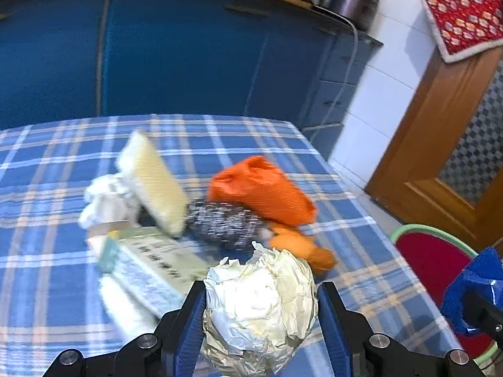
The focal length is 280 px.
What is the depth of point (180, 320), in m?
0.087
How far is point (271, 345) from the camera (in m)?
0.099
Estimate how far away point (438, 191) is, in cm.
115.7
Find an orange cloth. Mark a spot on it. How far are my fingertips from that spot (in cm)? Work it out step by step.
Where the fingertips would meet: at (265, 288), depth ≈ 13.1 cm
Orange cloth: at (256, 184), depth ≈ 21.1 cm
Ahead = object depth - fingertip depth = 21.1 - 13.1 = 8.0 cm
Right of the fingertips ≈ -0.7 cm
Down from the fingertips ≈ -6.0 cm
Straight-line distance = √(ahead² + right² + down²) = √(8.0² + (-0.7)² + (-6.0)²) = 10.0 cm
